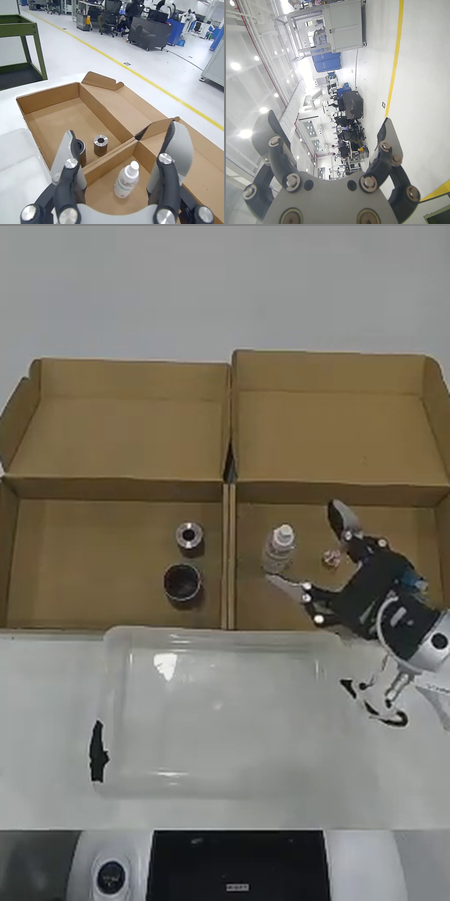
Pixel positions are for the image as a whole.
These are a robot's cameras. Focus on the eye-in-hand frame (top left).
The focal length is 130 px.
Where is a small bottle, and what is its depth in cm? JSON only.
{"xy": [126, 178], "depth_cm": 23.4}
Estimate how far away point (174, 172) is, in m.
0.08
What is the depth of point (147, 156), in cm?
34.4
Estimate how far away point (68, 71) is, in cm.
184.7
